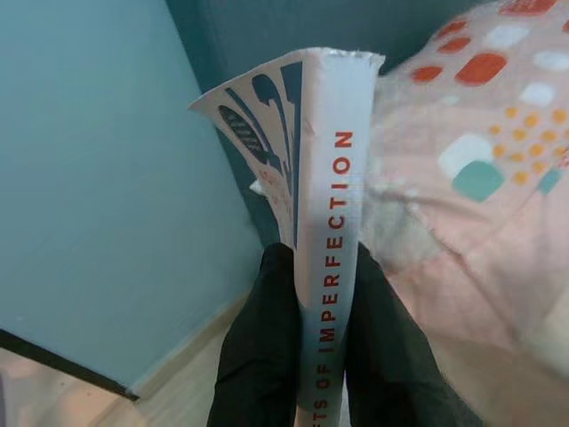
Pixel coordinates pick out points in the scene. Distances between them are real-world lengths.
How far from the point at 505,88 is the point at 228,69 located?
360 mm

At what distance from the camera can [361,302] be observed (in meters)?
0.071

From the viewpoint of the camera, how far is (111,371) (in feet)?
2.664

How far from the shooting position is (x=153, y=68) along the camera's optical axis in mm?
516

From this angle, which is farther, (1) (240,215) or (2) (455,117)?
(1) (240,215)

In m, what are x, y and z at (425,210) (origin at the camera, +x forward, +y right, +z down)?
(0.406, 0.154, -0.002)

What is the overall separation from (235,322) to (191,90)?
1.853 ft

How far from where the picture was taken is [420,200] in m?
0.409

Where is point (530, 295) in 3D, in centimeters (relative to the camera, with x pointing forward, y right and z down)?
(40.0, 27.0, 9.3)

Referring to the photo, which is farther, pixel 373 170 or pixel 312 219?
pixel 373 170

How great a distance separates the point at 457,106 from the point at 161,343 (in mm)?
808

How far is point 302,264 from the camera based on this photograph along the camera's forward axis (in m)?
0.067

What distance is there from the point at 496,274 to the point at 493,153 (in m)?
0.136

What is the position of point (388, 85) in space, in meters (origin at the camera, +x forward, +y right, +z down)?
(0.541, 0.151, -0.190)

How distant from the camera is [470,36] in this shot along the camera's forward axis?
54.2 cm

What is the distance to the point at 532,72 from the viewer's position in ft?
1.484

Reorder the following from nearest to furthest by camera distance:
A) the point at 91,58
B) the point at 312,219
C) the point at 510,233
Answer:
the point at 312,219 → the point at 510,233 → the point at 91,58

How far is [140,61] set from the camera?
499mm

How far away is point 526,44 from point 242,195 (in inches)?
22.05

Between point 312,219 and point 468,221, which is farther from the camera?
point 468,221

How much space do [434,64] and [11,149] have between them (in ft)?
1.915

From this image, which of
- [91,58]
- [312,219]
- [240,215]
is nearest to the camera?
[312,219]

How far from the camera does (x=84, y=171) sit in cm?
52.7
